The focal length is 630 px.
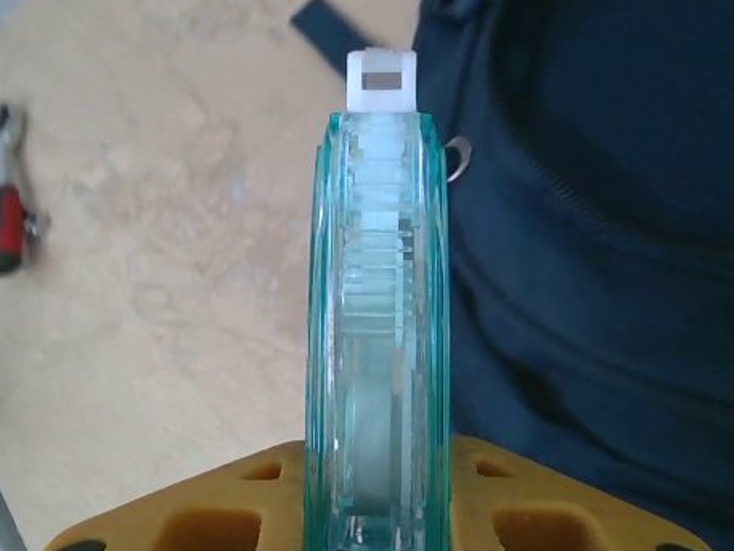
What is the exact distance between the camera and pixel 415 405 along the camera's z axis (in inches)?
2.72

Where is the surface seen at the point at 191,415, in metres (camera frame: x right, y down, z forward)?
(-0.088, 0.070, 0.322)

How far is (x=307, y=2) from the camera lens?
15.05 inches

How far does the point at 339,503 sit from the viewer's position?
0.066 m

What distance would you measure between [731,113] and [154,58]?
36.9 centimetres

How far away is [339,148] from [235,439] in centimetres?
25.8

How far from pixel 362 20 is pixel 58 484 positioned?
30.6cm

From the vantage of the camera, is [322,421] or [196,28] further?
[196,28]

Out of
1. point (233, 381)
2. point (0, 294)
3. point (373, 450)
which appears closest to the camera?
point (373, 450)

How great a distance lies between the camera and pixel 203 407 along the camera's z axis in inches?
12.65

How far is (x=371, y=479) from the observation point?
67 mm

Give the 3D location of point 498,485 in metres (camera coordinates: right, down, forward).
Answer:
(0.016, 0.025, 0.077)

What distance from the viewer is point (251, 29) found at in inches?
15.57

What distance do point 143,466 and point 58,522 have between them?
62 mm

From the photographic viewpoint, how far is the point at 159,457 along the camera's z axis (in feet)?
1.060

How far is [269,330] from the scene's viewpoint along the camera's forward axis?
319 mm

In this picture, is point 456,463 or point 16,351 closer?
point 456,463
